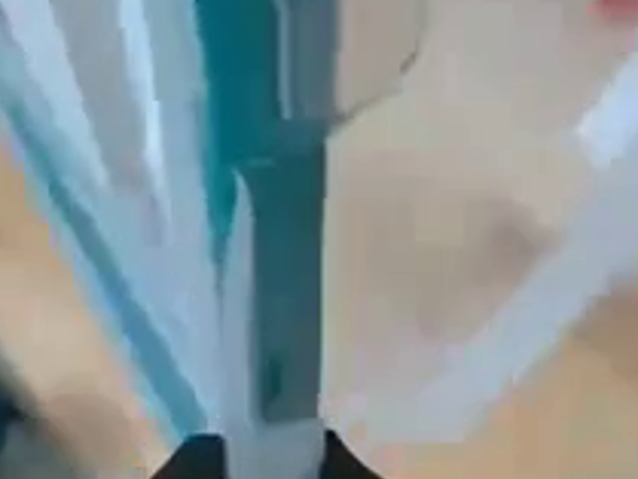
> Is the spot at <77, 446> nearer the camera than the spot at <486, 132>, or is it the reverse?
the spot at <486, 132>
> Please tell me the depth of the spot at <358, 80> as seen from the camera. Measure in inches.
The depth is 10.4 in.
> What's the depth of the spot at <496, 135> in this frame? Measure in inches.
9.2 in from the camera.
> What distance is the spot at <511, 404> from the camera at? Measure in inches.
The camera is 9.5 in from the spot at <511, 404>.
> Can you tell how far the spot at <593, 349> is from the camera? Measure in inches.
8.7 in or so.
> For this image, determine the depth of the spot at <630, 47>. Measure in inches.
8.0 in, roughly.
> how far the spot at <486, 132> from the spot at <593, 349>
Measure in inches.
My estimate is 2.1 in.
